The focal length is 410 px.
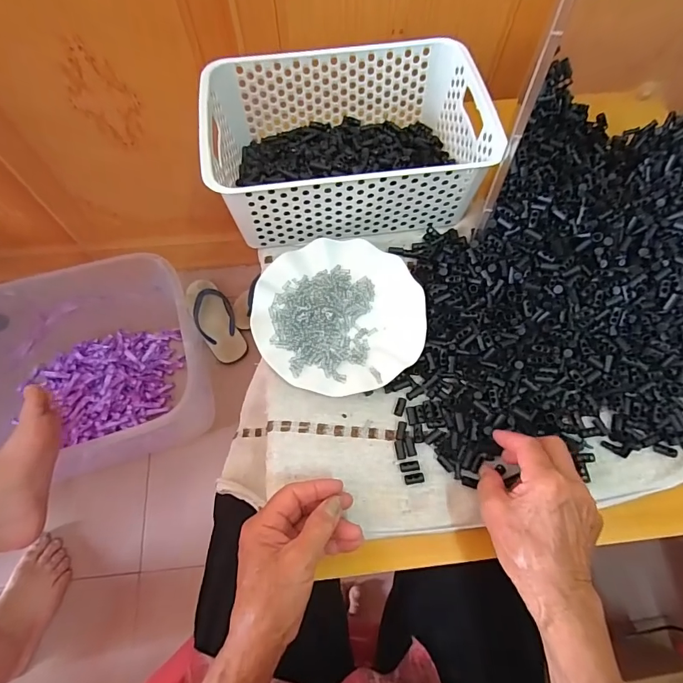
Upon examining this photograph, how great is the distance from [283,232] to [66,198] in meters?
0.587

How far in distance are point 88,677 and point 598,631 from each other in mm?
877

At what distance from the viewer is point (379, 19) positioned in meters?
0.576

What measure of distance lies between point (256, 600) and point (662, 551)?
2.951 ft

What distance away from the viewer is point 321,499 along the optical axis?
364 mm

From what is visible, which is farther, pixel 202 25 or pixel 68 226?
pixel 68 226

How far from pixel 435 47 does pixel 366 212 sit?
0.224 m

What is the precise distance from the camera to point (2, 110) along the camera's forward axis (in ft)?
2.088

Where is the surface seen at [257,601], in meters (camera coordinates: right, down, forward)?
(-0.060, 0.184, 0.294)

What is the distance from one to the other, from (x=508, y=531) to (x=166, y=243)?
907mm

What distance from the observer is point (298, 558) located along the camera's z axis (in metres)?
0.314

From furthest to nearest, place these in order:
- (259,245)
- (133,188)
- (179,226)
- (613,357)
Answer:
1. (179,226)
2. (133,188)
3. (259,245)
4. (613,357)

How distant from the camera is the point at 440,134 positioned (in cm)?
56.1

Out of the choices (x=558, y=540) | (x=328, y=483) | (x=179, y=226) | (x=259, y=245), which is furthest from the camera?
(x=179, y=226)

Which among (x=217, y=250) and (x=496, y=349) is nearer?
(x=496, y=349)

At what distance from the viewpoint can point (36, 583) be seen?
760 mm

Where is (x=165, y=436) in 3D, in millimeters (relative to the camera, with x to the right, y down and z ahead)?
(-372, 202, 876)

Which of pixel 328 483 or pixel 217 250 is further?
pixel 217 250

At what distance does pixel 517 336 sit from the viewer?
434mm

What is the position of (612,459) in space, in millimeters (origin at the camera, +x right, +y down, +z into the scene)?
(263, 115, 403)

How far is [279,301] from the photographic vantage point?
1.508 feet

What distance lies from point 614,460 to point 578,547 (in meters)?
0.141

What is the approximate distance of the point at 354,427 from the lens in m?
0.420
